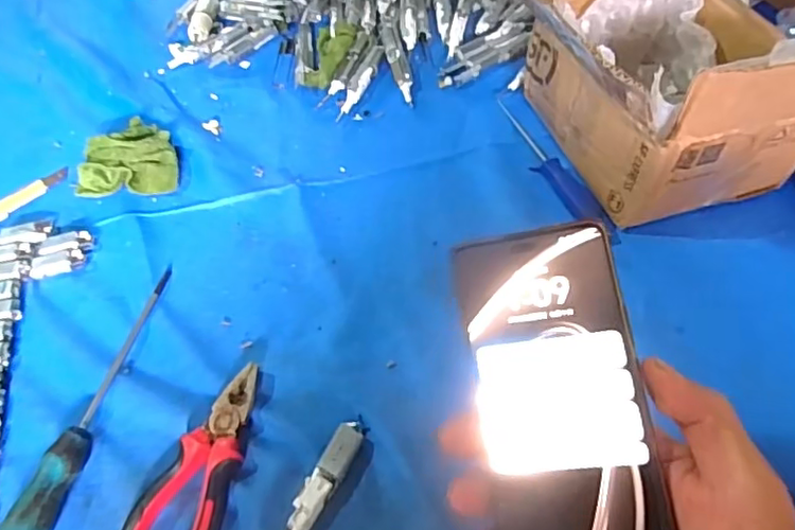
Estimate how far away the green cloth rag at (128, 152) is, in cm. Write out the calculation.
Edge pixels: (77, 167), (180, 167)
True span ≈ 10.2 cm
Span in the image = 180 − 77 = 103 px
Focal length ≈ 630 px
Depth = focal length × true span ÷ span in the image = 630 × 10.2 ÷ 103 = 62.4 cm
